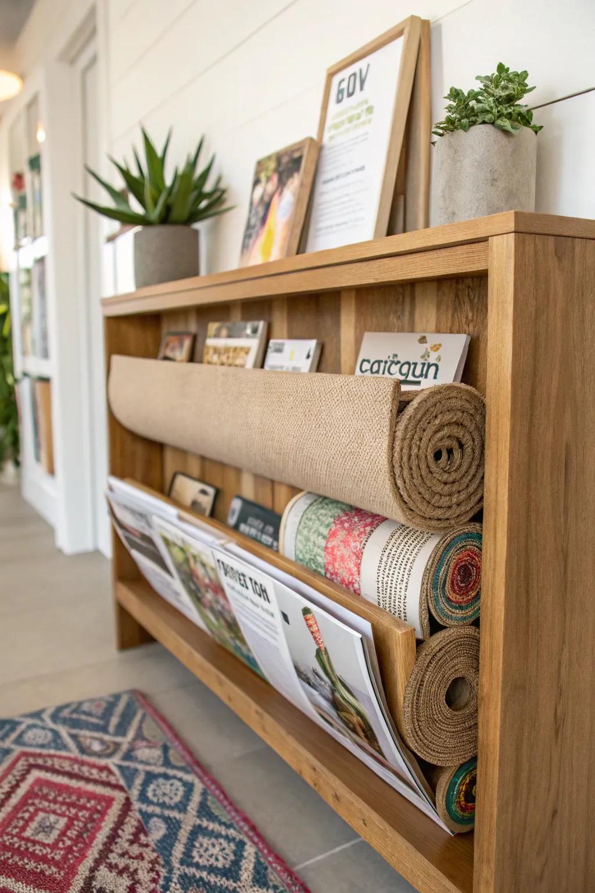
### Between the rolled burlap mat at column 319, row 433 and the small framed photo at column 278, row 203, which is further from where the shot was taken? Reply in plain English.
As for the small framed photo at column 278, row 203 and the rolled burlap mat at column 319, row 433, the farther away is the small framed photo.

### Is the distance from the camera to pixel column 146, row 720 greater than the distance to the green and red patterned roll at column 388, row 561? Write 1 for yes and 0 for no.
1

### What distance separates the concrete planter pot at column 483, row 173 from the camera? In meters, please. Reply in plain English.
The distance between the lens and the concrete planter pot at column 483, row 173 is 1.262 meters.

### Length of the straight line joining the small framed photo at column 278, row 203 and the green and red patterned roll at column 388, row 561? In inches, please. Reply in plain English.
A string stretched from the small framed photo at column 278, row 203 to the green and red patterned roll at column 388, row 561 would measure 25.9 inches.

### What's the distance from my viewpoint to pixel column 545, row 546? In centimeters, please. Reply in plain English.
Looking through the camera, pixel column 545, row 546 is about 119.4 centimeters away.

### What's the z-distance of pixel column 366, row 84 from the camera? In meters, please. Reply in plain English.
Pixel column 366, row 84 has a depth from the camera of 1.570 meters.

